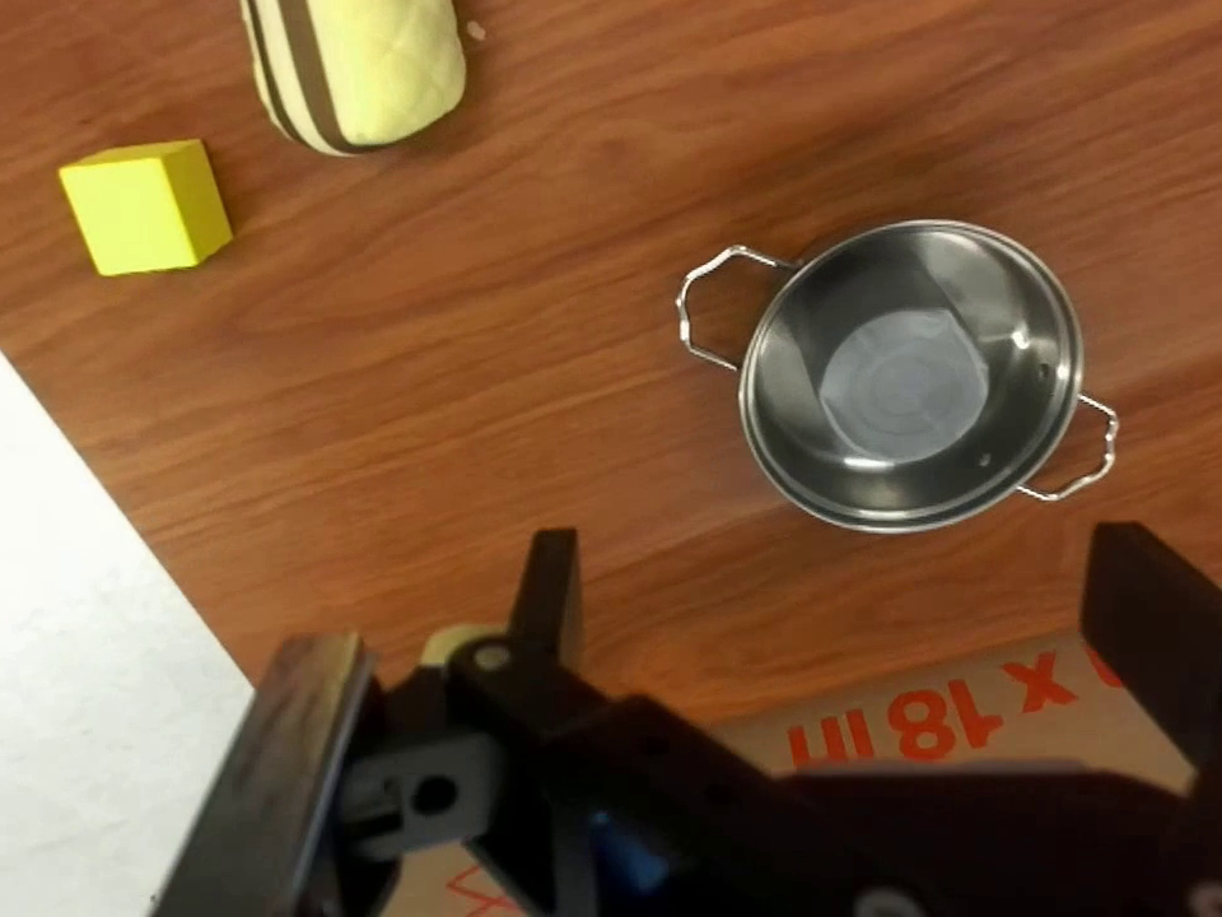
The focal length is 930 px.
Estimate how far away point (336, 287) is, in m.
0.30
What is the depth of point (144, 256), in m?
0.27
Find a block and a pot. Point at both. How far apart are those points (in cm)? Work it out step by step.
Block: pixel (140, 189), depth: about 25.6 cm
Pot: pixel (909, 371), depth: about 24.7 cm
Offset across the image: about 21.4 cm
Depth offset = 25.6 - 24.7 = 0.9 cm
Distance = sqrt(offset across the image^2 + depth offset^2) = sqrt(21.4^2 + 0.9^2) = 21.4 cm
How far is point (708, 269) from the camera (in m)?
0.30
